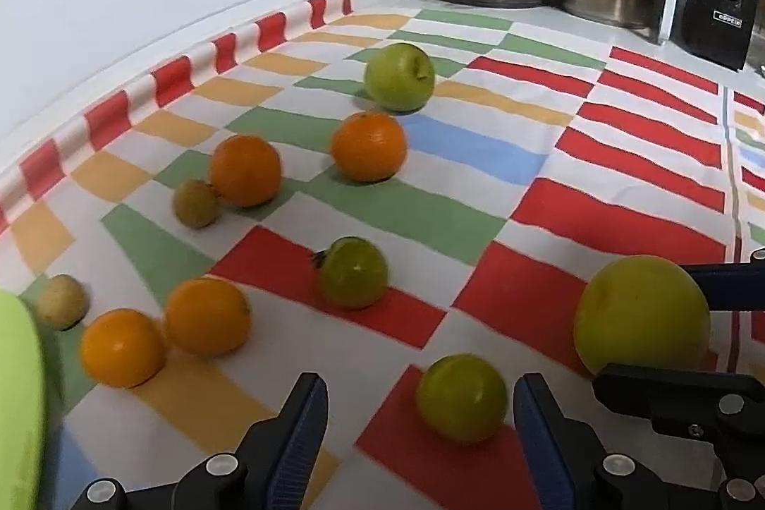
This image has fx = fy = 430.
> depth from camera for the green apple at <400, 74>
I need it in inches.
10.4in
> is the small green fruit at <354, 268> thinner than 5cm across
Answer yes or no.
yes
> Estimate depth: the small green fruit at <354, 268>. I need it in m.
0.165m
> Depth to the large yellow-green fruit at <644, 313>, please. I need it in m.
0.123m
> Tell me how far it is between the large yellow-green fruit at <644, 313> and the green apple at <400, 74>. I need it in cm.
21.7cm
